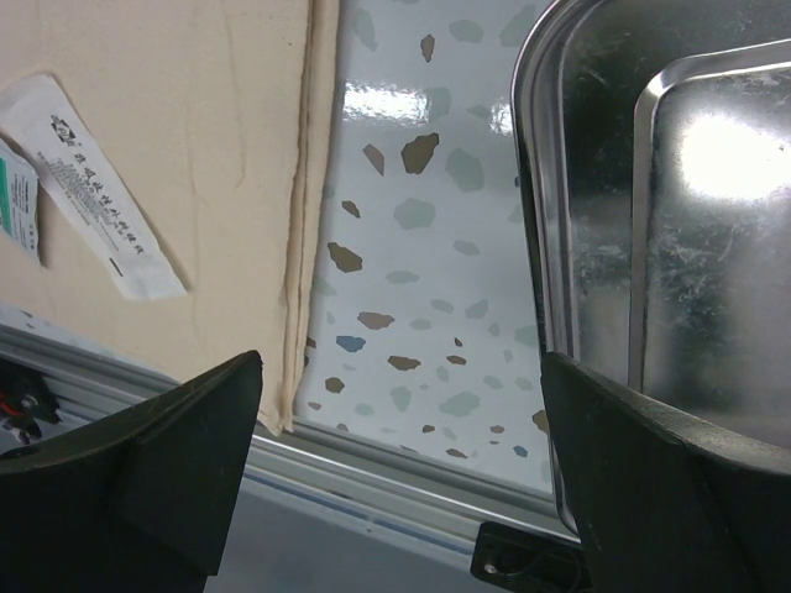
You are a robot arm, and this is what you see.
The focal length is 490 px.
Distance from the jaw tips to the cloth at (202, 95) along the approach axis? Something like 11.9 cm.
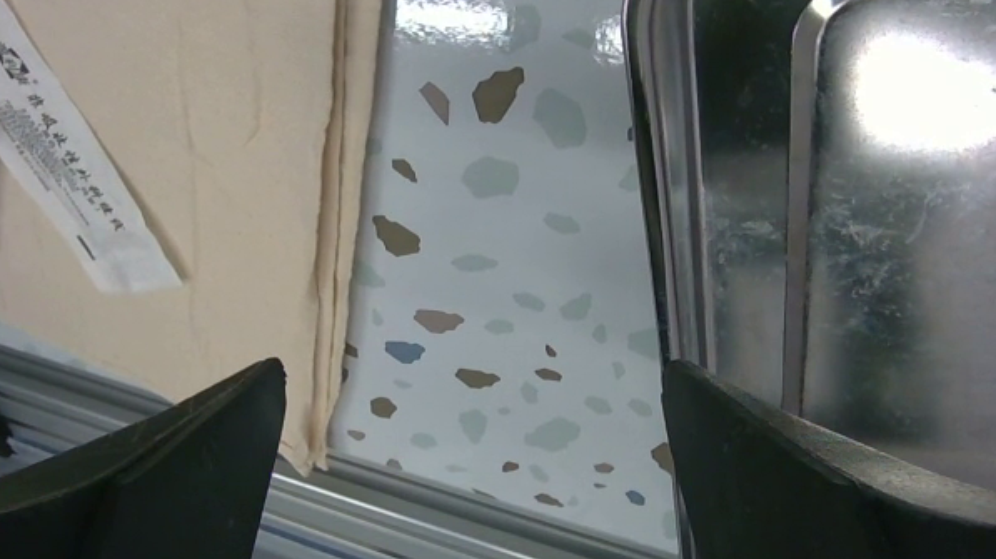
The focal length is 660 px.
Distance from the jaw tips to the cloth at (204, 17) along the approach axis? Something like 11.5 cm.
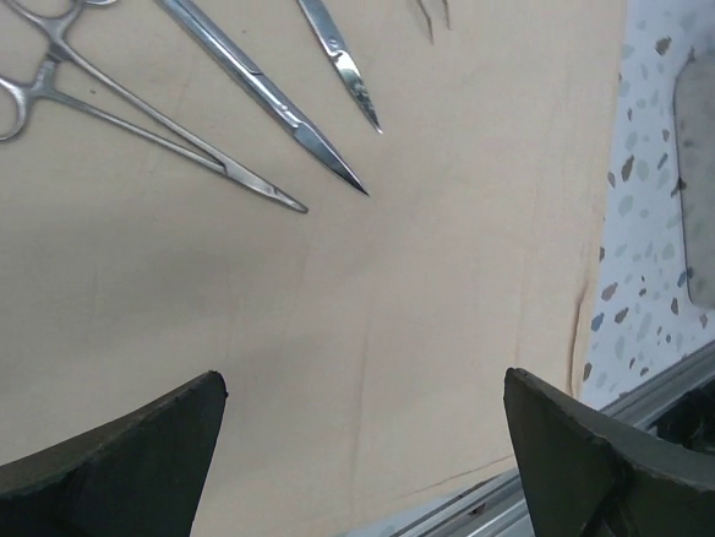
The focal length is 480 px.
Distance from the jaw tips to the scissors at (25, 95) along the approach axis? Something like 8.8 cm.
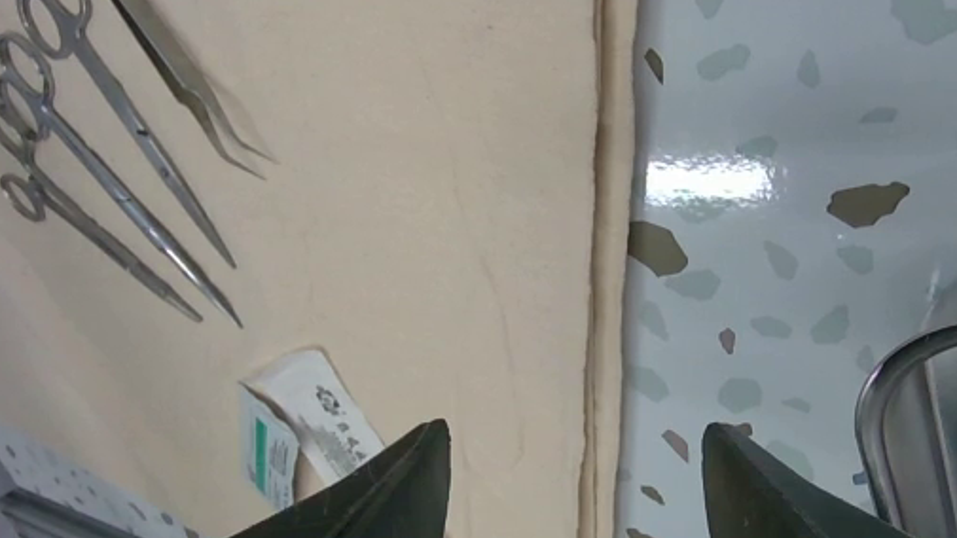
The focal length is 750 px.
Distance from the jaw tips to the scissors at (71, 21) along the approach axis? Something like 20.4 cm.
